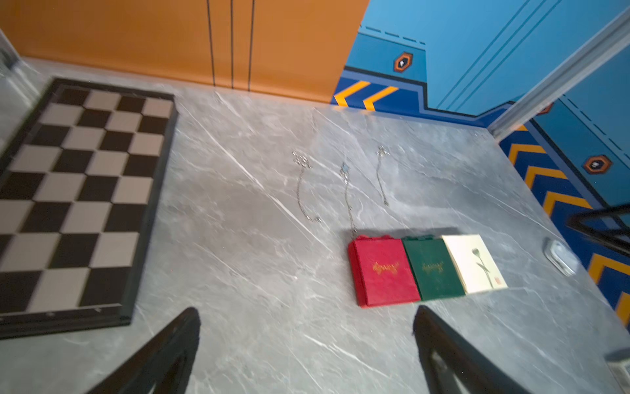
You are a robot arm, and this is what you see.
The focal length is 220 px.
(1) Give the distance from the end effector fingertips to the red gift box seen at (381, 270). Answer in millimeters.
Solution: About 253 mm straight-line.
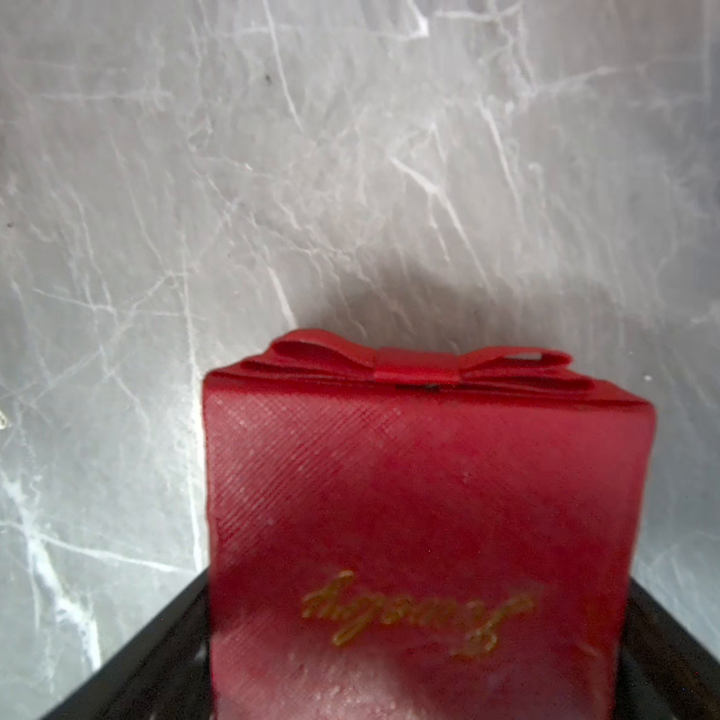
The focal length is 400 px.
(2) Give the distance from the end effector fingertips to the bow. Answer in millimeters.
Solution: About 54 mm straight-line.
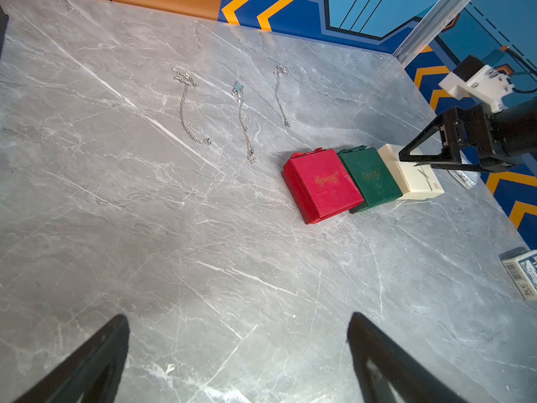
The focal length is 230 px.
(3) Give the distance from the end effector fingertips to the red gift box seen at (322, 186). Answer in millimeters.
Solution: About 243 mm straight-line.
